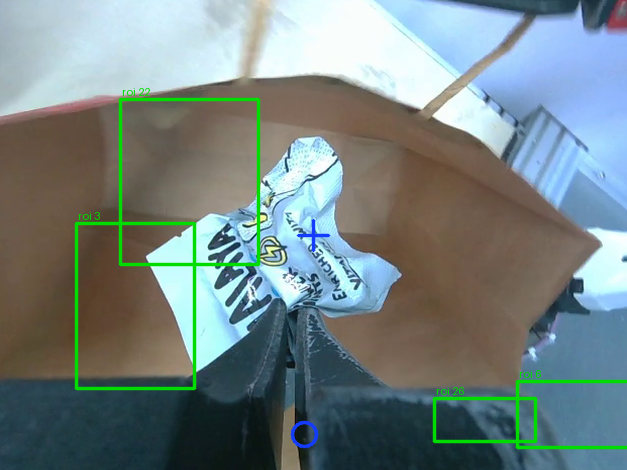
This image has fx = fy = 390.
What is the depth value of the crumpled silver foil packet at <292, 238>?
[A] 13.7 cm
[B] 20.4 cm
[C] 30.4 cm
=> A
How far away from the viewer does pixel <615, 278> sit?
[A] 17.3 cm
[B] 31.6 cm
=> B
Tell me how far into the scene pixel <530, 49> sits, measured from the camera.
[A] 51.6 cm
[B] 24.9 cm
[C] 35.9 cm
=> A
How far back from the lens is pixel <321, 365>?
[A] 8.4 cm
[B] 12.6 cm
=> A
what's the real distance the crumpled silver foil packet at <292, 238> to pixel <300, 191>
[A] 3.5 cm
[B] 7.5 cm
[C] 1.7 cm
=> C
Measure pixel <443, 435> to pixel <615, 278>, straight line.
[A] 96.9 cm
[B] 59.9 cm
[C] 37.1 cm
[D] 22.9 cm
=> C
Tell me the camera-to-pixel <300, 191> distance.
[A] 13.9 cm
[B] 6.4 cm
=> A
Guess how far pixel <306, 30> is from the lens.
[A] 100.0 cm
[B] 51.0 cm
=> B
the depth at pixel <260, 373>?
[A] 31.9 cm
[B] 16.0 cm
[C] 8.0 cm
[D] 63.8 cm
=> C
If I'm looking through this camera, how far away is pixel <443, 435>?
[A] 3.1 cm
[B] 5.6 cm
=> A
